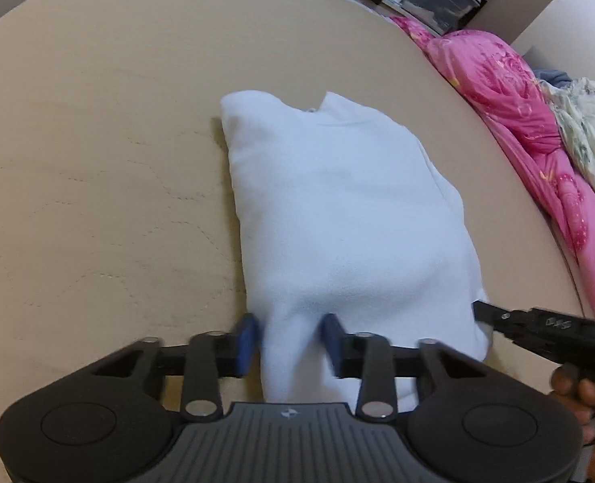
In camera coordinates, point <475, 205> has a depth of 17 inches.
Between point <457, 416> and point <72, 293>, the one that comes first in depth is point <457, 416>.
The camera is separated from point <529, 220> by 24 inches.
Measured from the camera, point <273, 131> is 7 inches away.
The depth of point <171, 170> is 8 inches.
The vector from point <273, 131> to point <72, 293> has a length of 6 inches.
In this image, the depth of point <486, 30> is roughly 56 inches.
